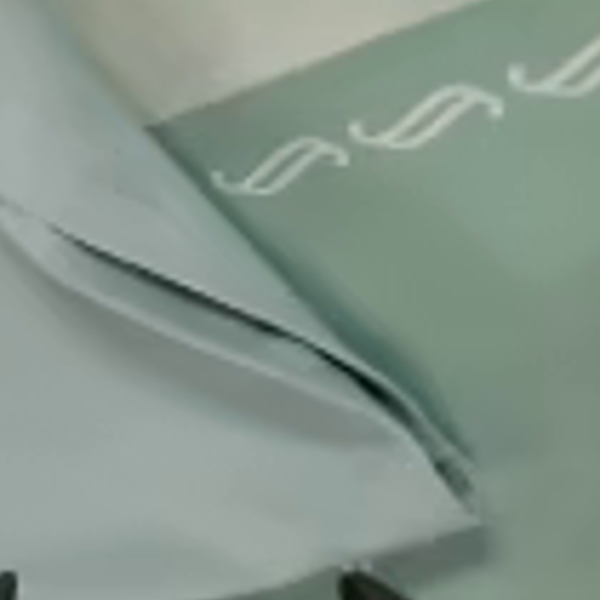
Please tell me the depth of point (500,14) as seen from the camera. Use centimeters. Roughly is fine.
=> 27 centimeters
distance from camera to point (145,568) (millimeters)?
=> 339 millimeters
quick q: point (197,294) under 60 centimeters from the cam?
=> Yes
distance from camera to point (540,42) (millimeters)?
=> 267 millimeters
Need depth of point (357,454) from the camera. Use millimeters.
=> 303 millimeters
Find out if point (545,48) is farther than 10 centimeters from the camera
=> Yes
